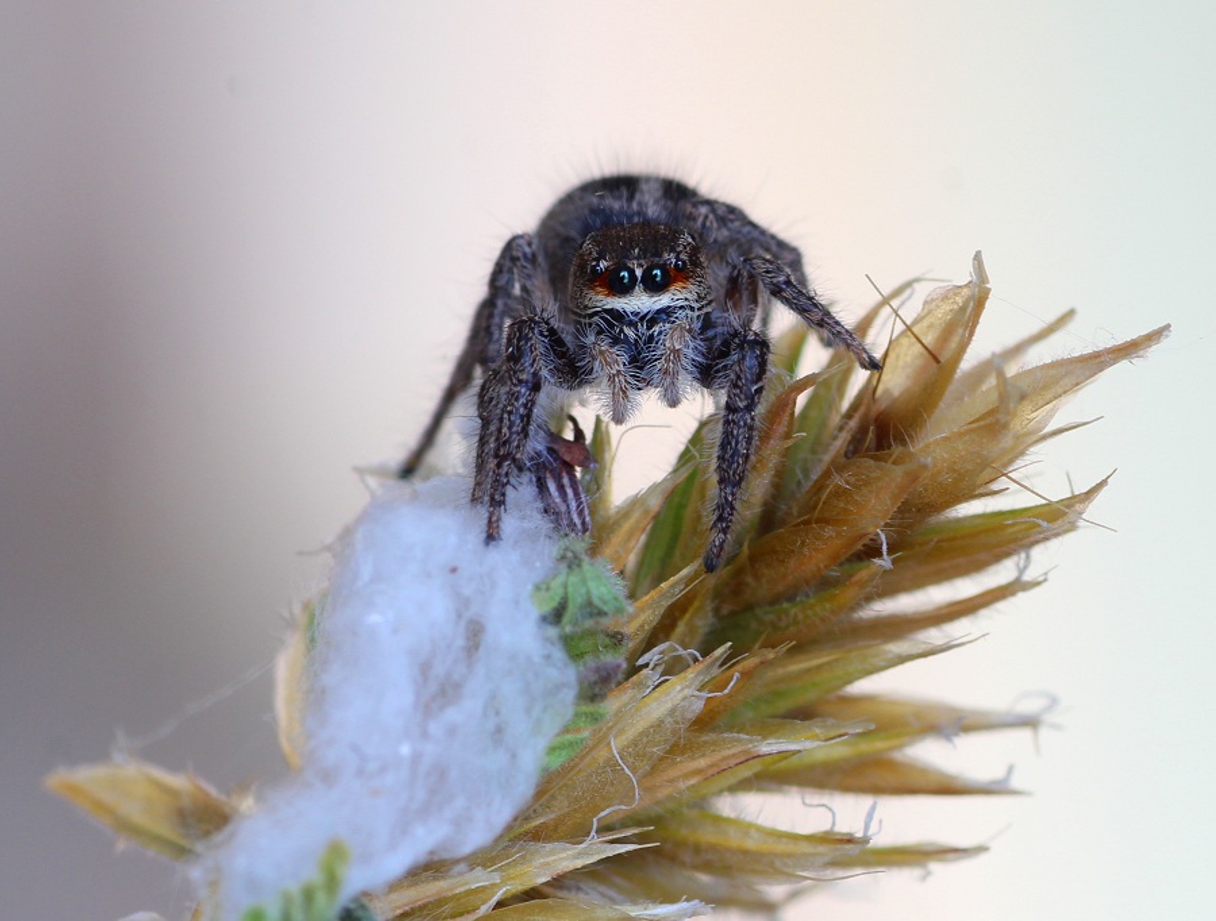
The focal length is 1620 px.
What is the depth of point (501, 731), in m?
0.03
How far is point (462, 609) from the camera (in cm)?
3.0
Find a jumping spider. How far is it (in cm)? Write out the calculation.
Location: (623, 334)
Edges: (400, 471), (781, 241)
Apparent size = sqrt((781 - 400)^2 + (471 - 241)^2) = 445 px
Actual size: about 1.0 cm
Depth = focal length * actual size / apparent size = 1620 * 1.0 / 445 = 3.6 cm
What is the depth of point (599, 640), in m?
0.03
